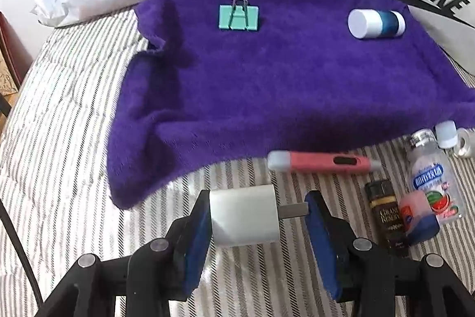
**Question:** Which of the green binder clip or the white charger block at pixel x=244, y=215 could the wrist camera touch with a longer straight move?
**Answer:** the green binder clip

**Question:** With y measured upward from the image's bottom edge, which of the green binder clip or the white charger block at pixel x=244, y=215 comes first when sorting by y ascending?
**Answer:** the white charger block

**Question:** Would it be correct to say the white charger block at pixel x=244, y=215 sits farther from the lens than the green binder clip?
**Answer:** no

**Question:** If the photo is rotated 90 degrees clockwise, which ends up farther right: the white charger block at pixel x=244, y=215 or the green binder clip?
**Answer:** the green binder clip

